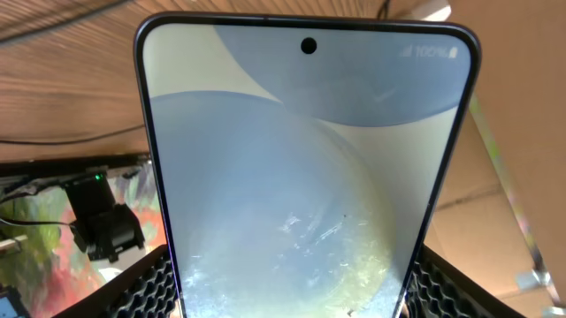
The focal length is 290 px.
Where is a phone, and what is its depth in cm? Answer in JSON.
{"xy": [305, 109], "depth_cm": 6.6}
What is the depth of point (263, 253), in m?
0.085
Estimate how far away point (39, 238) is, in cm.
134.9
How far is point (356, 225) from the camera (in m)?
0.079
